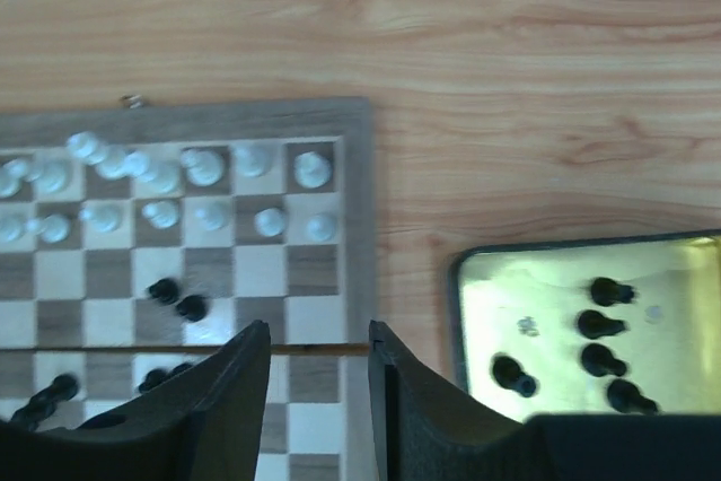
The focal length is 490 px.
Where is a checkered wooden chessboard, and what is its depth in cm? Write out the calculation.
Position in the image: (20, 294)
Edge pixels: (137, 109), (142, 345)
Size in the image = √((142 - 137)² + (345 - 109)²) = 236 px
Real size ≈ 14.1 cm
Depth = focal length · real size / size in the image = 490 · 14.1 / 236 = 29.3 cm
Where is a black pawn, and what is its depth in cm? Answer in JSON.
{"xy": [596, 326], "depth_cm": 29.2}
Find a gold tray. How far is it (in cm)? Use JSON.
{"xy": [709, 343], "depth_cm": 29.6}
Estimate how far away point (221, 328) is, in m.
0.284
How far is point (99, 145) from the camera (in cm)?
26.1
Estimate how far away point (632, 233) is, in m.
0.299
